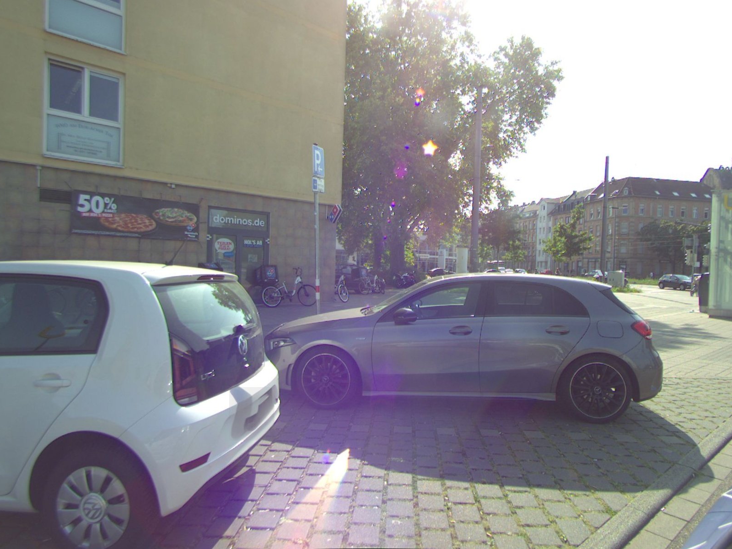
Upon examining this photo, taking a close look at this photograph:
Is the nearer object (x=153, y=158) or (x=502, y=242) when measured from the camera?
(x=153, y=158)

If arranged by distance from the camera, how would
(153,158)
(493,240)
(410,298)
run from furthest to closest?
(493,240), (153,158), (410,298)

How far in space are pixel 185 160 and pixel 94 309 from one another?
10993 millimetres

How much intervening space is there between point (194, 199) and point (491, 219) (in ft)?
58.1

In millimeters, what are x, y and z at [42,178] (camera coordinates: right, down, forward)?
(-7345, -2098, 10411)

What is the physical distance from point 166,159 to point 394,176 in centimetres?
1452

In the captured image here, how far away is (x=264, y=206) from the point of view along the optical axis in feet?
45.9

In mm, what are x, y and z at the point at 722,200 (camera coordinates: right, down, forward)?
(12038, -2406, 15138)

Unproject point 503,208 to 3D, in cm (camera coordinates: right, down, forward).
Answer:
(765, -351, 2517)

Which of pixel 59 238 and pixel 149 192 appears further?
pixel 149 192

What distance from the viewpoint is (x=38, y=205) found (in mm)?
10371

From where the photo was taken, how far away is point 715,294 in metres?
15.3

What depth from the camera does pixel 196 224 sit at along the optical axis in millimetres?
12676

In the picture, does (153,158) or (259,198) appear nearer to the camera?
(153,158)

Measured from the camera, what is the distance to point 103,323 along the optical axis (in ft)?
7.62

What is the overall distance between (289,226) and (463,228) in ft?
92.7

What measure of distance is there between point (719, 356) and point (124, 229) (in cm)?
1302

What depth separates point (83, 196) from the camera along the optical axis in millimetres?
10921

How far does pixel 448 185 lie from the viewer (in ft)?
85.8

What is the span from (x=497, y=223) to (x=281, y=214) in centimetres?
1459

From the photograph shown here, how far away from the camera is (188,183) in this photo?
1238cm

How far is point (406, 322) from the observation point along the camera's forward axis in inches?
185

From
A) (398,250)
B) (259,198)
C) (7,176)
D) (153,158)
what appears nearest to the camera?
(7,176)
